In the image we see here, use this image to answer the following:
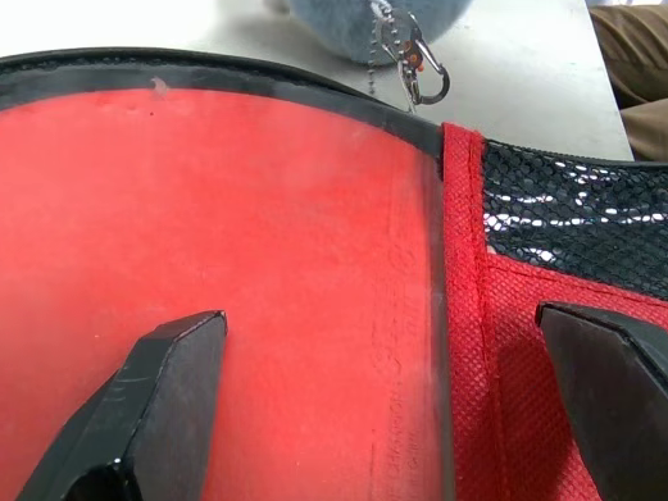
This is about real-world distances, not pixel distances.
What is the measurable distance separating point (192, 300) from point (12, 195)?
0.181 feet

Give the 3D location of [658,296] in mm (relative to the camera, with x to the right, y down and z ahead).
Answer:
(79, 11, 121)

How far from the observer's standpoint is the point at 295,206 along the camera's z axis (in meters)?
0.13

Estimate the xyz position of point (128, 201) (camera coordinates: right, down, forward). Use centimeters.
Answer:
(-5.2, -1.2, 12.7)

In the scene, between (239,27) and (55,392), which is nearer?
(55,392)

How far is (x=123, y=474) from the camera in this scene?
0.188ft

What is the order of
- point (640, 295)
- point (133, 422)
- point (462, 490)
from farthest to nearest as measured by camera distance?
1. point (640, 295)
2. point (462, 490)
3. point (133, 422)

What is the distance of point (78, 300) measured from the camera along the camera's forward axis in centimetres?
10.9

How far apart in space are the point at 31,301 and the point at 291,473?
0.219ft

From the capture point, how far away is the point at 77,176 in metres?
0.13

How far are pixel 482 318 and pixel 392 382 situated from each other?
0.03 meters

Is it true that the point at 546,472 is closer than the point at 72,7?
Yes

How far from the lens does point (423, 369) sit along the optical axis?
0.368 ft

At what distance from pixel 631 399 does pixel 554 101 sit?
6.42 inches

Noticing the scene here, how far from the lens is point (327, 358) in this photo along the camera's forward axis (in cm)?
10.6

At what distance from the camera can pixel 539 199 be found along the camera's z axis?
136 millimetres

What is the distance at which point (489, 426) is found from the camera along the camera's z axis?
10.0cm
